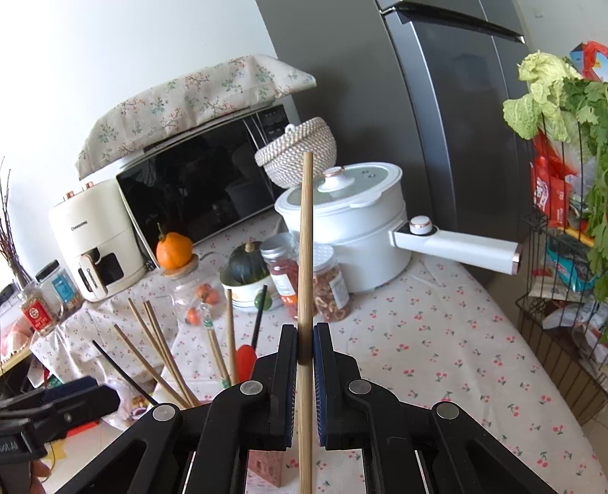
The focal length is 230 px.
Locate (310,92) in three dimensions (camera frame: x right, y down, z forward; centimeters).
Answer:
(1.7, -54.4, 82.5)

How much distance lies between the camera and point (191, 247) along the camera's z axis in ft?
1.802

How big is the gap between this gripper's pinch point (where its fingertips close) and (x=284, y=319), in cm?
39.0

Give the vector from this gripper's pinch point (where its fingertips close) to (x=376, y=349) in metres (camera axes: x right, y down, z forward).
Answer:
(0.102, 0.099, 0.254)

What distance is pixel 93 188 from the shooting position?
1.814ft

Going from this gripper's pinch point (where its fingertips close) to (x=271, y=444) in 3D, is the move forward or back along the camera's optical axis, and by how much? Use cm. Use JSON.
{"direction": "back", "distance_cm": 6.7}

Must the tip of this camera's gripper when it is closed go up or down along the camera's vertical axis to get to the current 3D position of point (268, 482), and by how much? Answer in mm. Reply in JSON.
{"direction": "down", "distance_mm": 202}

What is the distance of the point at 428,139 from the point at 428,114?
0.059 m

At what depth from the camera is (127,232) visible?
0.654 meters

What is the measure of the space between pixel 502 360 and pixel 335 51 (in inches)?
31.13

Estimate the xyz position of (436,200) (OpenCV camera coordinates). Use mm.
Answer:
(316, -132, 617)

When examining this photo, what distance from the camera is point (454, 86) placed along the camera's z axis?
0.484 meters

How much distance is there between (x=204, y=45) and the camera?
0.755 meters

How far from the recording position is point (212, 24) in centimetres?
73.3

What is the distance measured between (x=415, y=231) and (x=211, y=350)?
0.412m

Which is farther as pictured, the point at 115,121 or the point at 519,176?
the point at 519,176

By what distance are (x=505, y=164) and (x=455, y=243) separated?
0.578 m

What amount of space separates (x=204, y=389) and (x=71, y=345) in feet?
1.666

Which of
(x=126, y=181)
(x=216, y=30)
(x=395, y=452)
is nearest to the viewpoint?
(x=395, y=452)

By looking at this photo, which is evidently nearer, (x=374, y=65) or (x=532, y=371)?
(x=532, y=371)

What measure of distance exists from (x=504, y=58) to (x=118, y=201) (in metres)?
1.280

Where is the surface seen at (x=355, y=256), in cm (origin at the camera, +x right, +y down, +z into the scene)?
(8.0, 0.1, 44.6)

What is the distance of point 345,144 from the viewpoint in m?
0.818

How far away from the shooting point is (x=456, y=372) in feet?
0.976

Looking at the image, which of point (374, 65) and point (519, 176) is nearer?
point (374, 65)

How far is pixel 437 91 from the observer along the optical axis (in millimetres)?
462

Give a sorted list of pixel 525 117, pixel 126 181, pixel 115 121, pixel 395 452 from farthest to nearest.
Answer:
pixel 126 181, pixel 115 121, pixel 525 117, pixel 395 452
